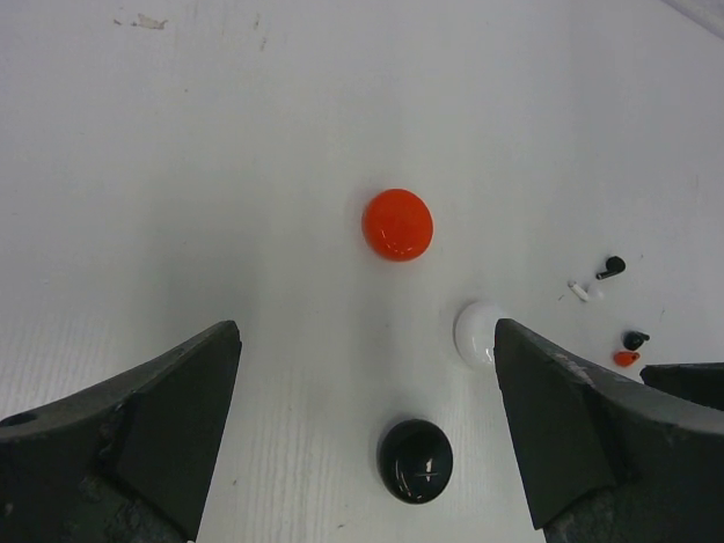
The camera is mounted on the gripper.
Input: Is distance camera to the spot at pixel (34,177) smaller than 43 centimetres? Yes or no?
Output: yes
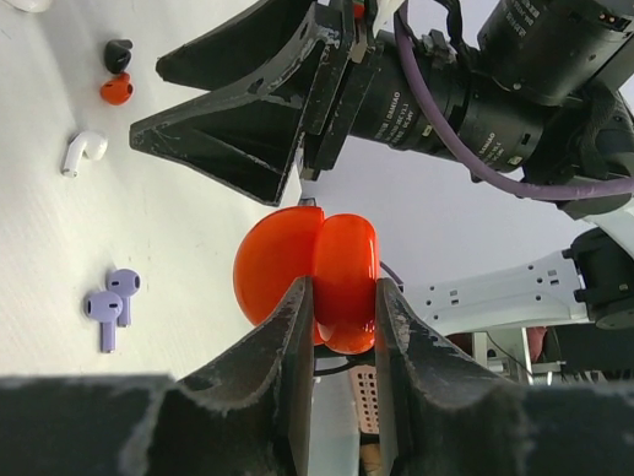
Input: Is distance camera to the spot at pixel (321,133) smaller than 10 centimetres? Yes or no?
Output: no
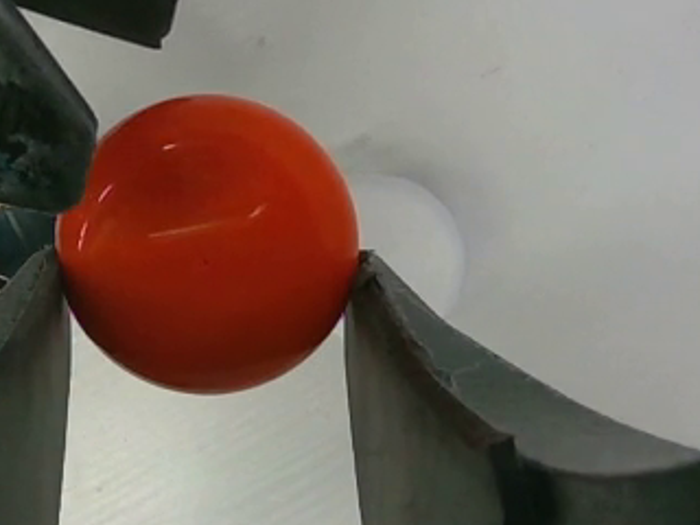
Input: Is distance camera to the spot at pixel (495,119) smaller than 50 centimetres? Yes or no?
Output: yes
